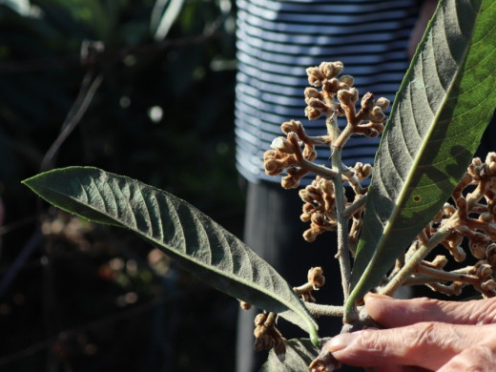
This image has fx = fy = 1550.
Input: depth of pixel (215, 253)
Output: approximately 79.9 centimetres
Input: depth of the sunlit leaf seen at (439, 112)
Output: approximately 77.1 centimetres
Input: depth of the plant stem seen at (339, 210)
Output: approximately 80.3 centimetres
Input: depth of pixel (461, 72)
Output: approximately 76.8 centimetres
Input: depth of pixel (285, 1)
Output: approximately 129.2 centimetres
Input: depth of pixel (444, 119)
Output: approximately 77.2 centimetres
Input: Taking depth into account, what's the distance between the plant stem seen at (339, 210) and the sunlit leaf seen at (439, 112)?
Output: approximately 7.6 centimetres
